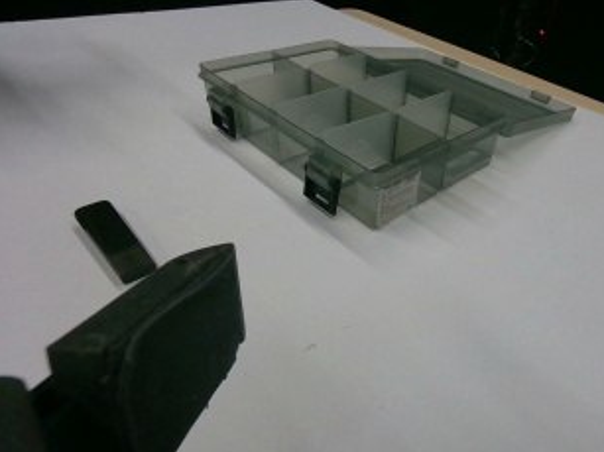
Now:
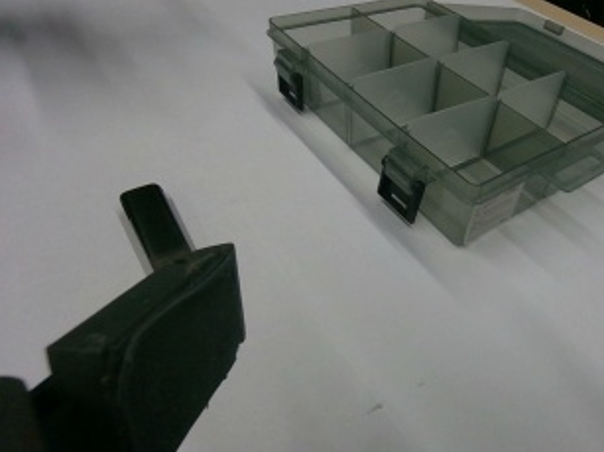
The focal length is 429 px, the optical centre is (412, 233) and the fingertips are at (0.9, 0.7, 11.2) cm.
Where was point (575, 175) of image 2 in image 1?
[460, 166]
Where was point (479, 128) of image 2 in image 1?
[384, 138]
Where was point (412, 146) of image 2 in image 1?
[327, 151]
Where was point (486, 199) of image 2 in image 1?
[389, 185]
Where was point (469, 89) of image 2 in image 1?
[374, 109]
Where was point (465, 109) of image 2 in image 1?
[370, 122]
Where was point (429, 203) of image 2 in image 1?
[348, 199]
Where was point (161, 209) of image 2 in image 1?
[115, 220]
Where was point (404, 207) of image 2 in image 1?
[326, 203]
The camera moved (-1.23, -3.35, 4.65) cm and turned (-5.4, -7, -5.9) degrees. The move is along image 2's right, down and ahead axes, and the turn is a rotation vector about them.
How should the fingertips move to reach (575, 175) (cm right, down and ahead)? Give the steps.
Match in image 1: (460, 166)
Lens distortion: small
Corrected for the turn = (460, 166) rotated by (5.4, 7, 5.9) degrees = (525, 130)
Shift in x = 525 − 575 = -50 px
Pixels from centre = 525 − 412 = 113 px
Depth = (focal length × move right − pixels from centre × move ahead) ÷ shift = (429 × (-1.23) − 113 × 4.65) ÷ (-50) = (-527.67 − 525.45) ÷ (-50) = -1053.12 ÷ (-50) = 21.1 cm
Right of the camera = (x − centre x) × depth ÷ focal length = (575 − 412) × 21.1 ÷ 429 = 8.0 cm
Down from the camera = (y − centre y) × depth ÷ focal length = (175 − 233) × 21.1 ÷ 429 = -2.9 cm
From the fingertips = (right, down, depth) − fingertips = (8.0, -2.9, 21.1) − (0.9, 0.7, 11.2) = (7.1, -3.6, 9.9) cm
Would closing now pinch that exact spot? no
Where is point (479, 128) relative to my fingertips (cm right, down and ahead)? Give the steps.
Match in image 1: (384, 138)
Lens distortion: small
Corrected for the turn = (384, 138) rotated by (5.4, 7, 5.9) degrees = (449, 95)
Shift in y = 95 − 128 = -33 px
Pixels from centre = 95 − 233 = -138 px
Depth = (focal length × move down − pixels from centre × move ahead) ÷ shift = (429 × (-3.35) − (-138) × 4.65) ÷ (-33) = (-1437.15 − (-641.7)) ÷ (-33) = -795.45 ÷ (-33) = 24.1 cm
Right of the camera = (x − centre x) × depth ÷ focal length = (479 − 412) × 24.1 ÷ 429 = 3.8 cm
Down from the camera = (y − centre y) × depth ÷ focal length = (128 − 233) × 24.1 ÷ 429 = -5.9 cm
From the fingertips = (right, down, depth) − fingertips = (3.8, -5.9, 24.1) − (0.9, 0.7, 11.2) = (2.9, -6.6, 12.9) cm
Would closing now pinch that exact spot? no
